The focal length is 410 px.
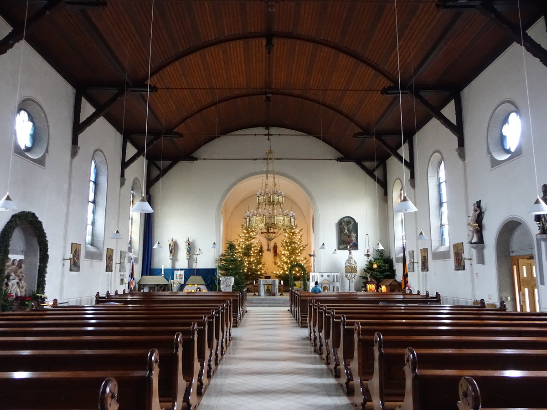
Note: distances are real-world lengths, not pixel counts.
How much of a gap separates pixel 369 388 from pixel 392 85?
9441 millimetres

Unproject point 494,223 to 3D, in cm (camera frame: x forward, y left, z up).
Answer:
(928, -497, -41)

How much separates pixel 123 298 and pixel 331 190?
11400mm

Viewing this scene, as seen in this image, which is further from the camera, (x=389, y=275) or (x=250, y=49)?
(x=389, y=275)

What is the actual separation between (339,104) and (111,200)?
326 inches

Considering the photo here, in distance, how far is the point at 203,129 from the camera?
16859 millimetres

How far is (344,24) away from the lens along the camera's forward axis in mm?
9547

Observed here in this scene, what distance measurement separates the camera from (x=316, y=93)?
14242 millimetres

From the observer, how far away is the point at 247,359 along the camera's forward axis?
6.32 meters

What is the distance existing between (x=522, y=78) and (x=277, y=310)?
1020 cm

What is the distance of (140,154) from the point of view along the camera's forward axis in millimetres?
14227

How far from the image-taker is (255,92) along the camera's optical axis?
14555 millimetres

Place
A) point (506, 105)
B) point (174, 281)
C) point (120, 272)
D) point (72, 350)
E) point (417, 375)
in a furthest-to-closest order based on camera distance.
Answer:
point (174, 281)
point (120, 272)
point (506, 105)
point (72, 350)
point (417, 375)

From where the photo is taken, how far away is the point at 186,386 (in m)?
3.73

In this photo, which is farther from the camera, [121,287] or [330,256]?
[330,256]

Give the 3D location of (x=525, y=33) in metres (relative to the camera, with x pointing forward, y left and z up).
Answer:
(7.46, -4.56, 3.11)

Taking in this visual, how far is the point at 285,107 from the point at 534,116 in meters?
9.81

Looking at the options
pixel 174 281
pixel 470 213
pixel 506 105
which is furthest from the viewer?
pixel 174 281

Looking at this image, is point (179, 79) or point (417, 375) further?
point (179, 79)

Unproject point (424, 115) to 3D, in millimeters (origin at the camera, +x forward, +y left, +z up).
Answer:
(12859, -4704, 2788)

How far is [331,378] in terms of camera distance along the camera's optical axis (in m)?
5.20

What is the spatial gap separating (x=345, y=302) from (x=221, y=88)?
786 cm

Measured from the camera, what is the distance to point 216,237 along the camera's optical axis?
18.0m
